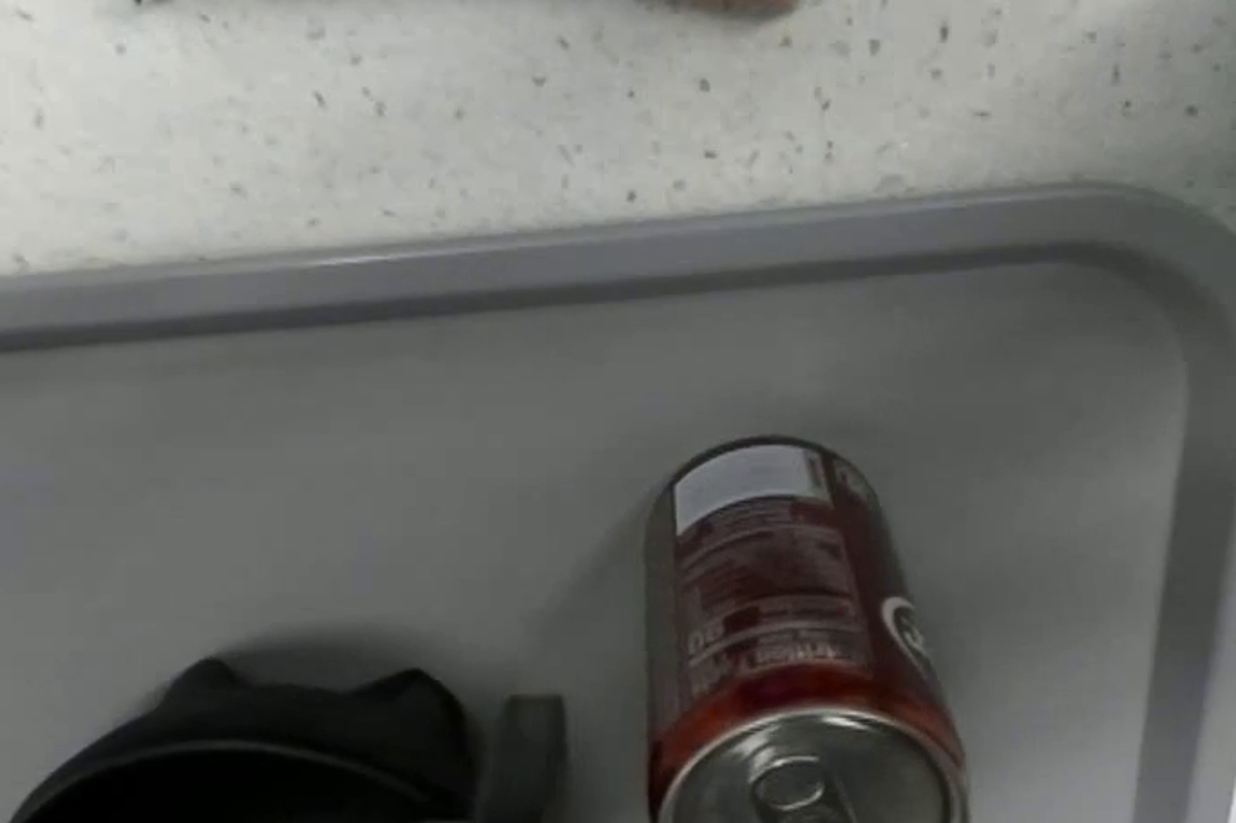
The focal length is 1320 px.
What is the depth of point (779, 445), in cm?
29.6
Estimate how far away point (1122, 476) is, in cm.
31.1
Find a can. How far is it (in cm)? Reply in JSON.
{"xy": [800, 679], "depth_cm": 22.3}
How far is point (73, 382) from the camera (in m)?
0.291
